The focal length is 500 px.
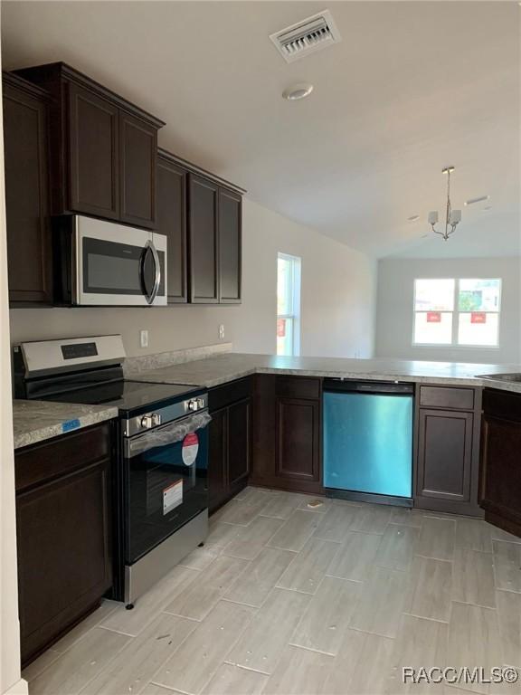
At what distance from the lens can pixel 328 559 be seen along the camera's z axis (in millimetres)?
2660

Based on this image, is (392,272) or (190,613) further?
(392,272)

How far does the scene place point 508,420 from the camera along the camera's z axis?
2891 millimetres

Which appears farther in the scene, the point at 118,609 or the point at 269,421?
the point at 269,421

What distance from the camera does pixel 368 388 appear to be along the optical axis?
3.31m

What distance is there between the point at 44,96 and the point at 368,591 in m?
2.64

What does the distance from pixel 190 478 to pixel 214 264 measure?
1.63 metres

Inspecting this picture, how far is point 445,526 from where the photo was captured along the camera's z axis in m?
3.09

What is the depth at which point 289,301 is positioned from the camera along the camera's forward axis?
6223 millimetres

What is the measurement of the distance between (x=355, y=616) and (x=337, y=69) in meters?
2.76

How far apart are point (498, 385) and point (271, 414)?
1.50 meters

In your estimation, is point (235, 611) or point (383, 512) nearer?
point (235, 611)

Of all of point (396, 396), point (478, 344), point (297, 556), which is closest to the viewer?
point (297, 556)

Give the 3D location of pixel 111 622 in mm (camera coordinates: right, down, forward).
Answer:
(-632, 1166, 2115)

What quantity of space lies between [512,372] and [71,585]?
289cm

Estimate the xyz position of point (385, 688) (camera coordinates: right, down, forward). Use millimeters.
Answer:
(443, 1204, 1762)

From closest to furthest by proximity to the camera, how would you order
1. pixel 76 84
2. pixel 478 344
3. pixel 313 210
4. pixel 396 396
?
pixel 76 84 → pixel 396 396 → pixel 313 210 → pixel 478 344

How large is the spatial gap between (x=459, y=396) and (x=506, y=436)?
364 mm

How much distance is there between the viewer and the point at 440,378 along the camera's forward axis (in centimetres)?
314

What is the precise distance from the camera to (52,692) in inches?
67.9

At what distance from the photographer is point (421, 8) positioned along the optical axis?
7.57ft

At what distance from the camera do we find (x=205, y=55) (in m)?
2.39

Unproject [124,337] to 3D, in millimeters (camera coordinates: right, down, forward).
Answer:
(-857, -65, 3135)
